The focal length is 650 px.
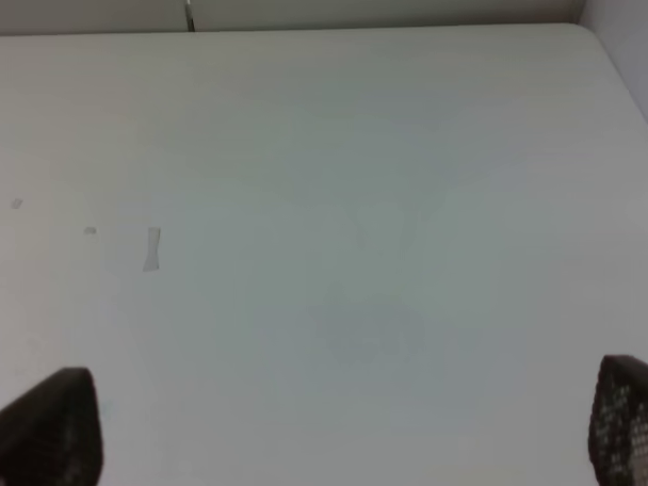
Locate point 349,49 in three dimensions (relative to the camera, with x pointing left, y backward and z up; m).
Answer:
(-0.025, -0.640, 0.190)

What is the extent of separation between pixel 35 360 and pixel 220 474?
0.140 meters

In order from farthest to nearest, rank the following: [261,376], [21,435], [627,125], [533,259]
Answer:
[627,125] → [533,259] → [261,376] → [21,435]

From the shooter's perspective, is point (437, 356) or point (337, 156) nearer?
point (437, 356)

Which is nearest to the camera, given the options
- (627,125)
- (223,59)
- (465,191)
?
(465,191)

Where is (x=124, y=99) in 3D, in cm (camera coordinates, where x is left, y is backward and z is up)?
(17.7, -58.1, 12.7)

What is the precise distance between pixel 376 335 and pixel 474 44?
360 mm

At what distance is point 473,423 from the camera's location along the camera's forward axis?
1.266ft

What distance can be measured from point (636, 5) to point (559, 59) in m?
0.080

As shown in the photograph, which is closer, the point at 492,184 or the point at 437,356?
the point at 437,356

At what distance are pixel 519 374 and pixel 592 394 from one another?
44mm

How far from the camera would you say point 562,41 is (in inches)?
25.77

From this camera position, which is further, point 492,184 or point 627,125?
point 627,125

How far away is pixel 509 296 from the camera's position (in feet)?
1.463

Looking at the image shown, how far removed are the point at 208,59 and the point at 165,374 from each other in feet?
1.115

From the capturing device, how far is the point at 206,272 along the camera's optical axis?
0.456 meters

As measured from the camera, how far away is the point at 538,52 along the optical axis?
640 mm

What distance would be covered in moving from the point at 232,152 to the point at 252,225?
84 mm

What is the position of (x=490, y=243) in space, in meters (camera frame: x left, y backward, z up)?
(-0.123, -0.478, 0.000)

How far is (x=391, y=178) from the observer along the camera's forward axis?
0.523 meters

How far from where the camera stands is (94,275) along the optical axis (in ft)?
1.482

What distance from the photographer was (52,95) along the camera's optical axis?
581mm

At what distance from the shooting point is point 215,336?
1.387 feet
